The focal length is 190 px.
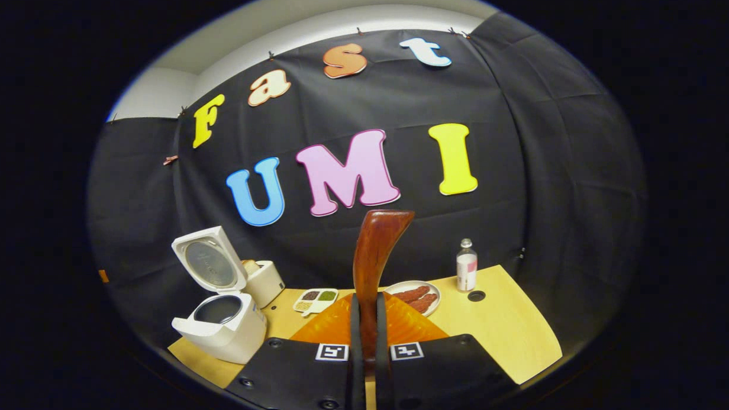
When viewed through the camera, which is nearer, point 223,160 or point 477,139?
point 477,139

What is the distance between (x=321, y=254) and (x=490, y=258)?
0.736 meters

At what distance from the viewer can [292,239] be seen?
2.524ft

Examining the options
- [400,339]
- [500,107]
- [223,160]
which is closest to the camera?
[400,339]

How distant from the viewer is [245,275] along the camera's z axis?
45.8 centimetres

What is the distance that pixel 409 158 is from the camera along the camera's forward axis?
0.647m

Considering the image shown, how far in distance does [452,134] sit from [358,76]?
1.545 feet

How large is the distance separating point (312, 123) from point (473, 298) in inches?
34.74

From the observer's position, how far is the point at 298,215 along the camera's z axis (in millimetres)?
745

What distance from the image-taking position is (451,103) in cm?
58.6

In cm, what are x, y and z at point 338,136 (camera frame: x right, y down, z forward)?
(-9.9, -29.0, 66.7)

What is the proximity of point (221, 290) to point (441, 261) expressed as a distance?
83.8 centimetres

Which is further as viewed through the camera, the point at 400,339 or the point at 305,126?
the point at 305,126

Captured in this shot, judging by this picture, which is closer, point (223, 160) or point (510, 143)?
point (510, 143)

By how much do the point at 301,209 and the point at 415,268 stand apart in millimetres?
536

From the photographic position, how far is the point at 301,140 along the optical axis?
0.689 m

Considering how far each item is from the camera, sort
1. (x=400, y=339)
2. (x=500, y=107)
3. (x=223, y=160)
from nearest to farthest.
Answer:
(x=400, y=339), (x=500, y=107), (x=223, y=160)

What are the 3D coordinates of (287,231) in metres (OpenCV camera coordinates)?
(-0.334, 0.127, 0.765)

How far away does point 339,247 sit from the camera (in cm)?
74.4

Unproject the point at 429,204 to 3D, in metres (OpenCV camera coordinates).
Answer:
(0.238, -0.003, 0.662)

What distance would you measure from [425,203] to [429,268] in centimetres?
30.2

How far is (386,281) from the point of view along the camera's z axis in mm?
736

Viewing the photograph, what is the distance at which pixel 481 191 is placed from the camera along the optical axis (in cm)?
62.5
